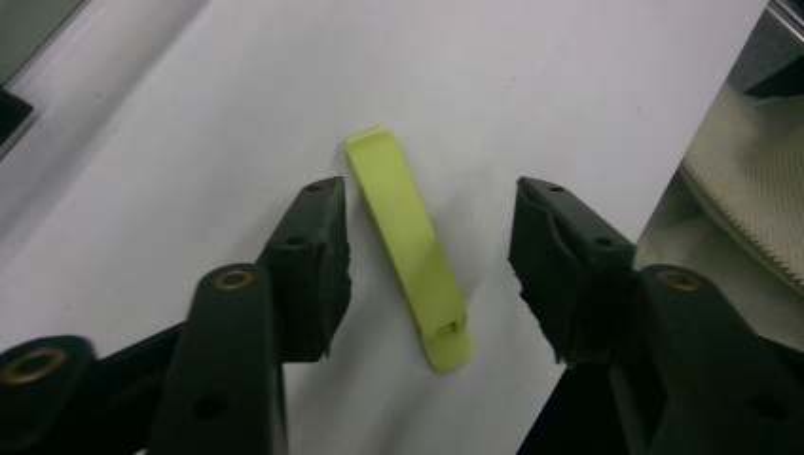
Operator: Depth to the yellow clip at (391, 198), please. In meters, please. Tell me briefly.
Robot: In this image, the depth of the yellow clip at (391, 198) is roughly 0.107 meters.
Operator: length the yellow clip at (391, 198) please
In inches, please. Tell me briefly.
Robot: From one end to the other, the yellow clip at (391, 198) is roughly 2.7 inches.
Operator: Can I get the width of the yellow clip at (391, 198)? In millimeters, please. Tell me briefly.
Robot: Width-wise, the yellow clip at (391, 198) comes in at 13 millimeters.
